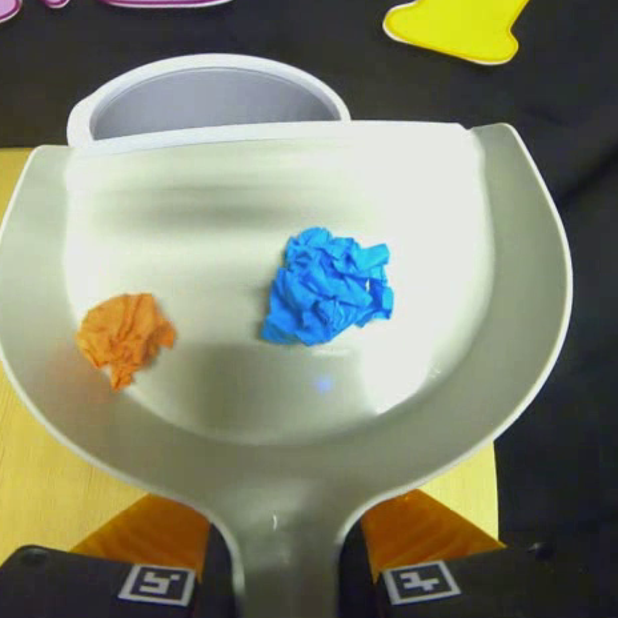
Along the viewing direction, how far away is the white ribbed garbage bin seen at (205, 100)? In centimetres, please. 38.4 centimetres
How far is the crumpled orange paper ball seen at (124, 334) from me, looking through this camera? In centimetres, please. 16.5 centimetres
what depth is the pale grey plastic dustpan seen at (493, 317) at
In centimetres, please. 15.1 centimetres
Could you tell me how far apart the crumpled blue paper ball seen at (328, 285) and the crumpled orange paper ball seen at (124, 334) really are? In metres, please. 0.085 metres
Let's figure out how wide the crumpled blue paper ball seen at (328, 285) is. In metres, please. 0.049 metres
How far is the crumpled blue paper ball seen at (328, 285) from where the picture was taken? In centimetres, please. 16.2 centimetres
